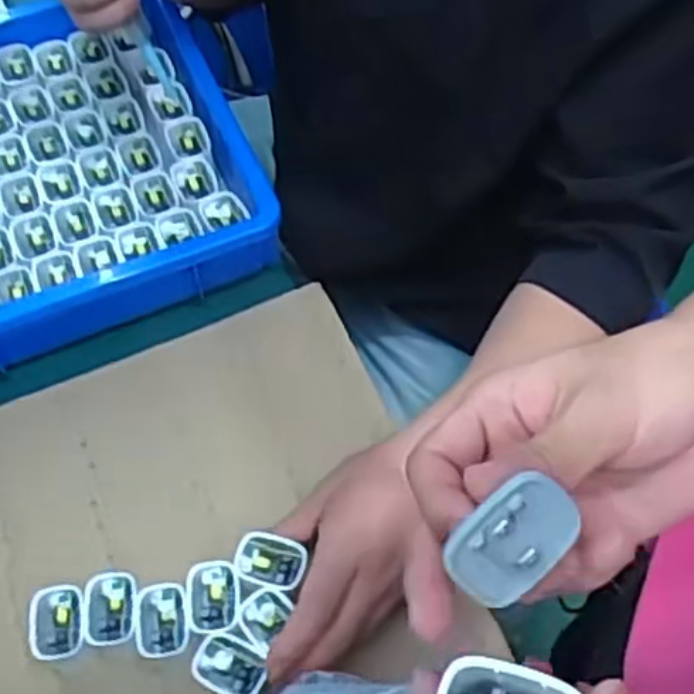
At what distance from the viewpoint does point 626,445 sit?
29.9 centimetres

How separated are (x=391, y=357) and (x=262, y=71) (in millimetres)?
789

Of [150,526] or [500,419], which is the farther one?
[150,526]

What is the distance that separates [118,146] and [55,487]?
26.7cm

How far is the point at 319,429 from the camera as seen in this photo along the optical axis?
67.5 centimetres

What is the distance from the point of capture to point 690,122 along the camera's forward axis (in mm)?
605

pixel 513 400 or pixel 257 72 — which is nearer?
pixel 513 400

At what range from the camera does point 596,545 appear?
0.950 feet

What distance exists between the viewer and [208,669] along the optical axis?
22.04 inches

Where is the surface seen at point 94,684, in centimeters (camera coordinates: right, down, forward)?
(-15.6, 20.9, 59.8)

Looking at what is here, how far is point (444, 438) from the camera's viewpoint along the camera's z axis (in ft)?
1.017

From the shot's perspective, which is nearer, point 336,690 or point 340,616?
point 336,690

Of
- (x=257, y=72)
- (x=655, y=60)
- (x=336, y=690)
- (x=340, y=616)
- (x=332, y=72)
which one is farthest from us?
(x=257, y=72)

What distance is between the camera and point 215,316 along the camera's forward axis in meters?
0.732

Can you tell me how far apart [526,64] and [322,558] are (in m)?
0.362

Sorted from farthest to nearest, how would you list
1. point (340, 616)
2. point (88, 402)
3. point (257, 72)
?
point (257, 72) > point (88, 402) > point (340, 616)

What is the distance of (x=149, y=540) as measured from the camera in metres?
0.644

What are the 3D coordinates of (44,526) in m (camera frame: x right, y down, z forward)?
(-0.202, 0.119, 0.644)

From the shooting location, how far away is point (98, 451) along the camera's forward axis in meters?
0.664

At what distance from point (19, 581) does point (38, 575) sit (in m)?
0.012

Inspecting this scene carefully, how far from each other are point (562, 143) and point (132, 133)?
0.336 m

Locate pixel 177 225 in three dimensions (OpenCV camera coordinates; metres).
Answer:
(-0.125, -0.090, 0.705)

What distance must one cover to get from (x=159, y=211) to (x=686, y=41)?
0.386 meters
